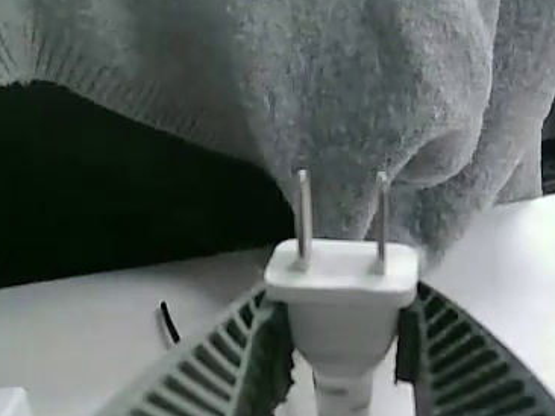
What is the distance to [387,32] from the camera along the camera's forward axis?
1.182ft

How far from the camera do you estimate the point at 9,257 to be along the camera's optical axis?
0.47 metres

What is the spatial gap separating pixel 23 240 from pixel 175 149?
0.369 ft

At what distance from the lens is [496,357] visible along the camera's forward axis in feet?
0.34

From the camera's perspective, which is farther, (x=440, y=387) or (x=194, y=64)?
(x=194, y=64)

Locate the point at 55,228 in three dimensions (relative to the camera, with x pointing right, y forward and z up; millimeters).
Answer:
(-142, 461, -13)

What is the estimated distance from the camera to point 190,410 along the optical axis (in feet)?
0.31

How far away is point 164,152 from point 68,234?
0.08m

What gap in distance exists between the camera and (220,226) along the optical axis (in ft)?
1.54

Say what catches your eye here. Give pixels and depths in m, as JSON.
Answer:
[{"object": "white two-prong plug", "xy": [337, 284], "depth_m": 0.119}]

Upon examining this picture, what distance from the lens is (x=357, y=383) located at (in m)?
0.13

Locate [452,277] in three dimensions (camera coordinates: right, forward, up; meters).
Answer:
(0.105, 0.409, -0.042)

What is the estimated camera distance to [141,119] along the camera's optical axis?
42.3 centimetres

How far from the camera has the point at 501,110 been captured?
0.43m

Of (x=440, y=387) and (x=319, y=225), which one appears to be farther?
(x=319, y=225)

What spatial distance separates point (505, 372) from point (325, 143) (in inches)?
10.95

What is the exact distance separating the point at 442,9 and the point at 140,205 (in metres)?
0.23
